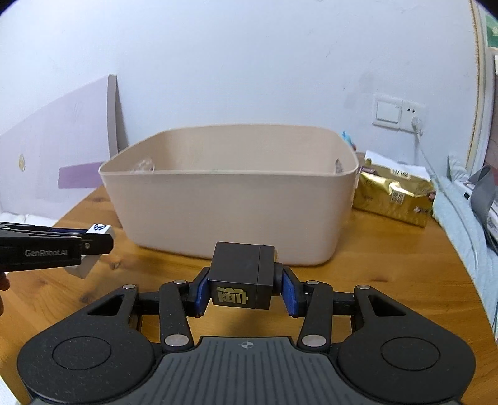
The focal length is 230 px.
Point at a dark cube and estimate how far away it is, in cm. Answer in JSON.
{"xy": [241, 273], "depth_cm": 12.3}
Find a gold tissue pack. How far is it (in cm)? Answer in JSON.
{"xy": [391, 193], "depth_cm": 29.8}
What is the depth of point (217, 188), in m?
0.199
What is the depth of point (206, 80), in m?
0.566
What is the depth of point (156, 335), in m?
0.190
